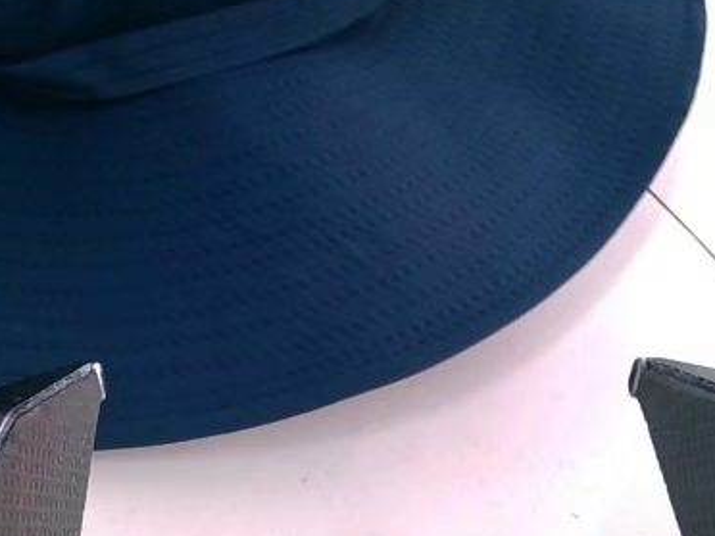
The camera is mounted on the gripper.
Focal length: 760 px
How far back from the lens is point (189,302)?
approximately 16.9 centimetres
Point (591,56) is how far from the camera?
approximately 22.5 centimetres
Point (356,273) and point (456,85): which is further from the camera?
point (456,85)
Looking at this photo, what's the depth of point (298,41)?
approximately 20.5 centimetres
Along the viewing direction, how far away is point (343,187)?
approximately 18.9 centimetres
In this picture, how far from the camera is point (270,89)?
approximately 19.5 centimetres
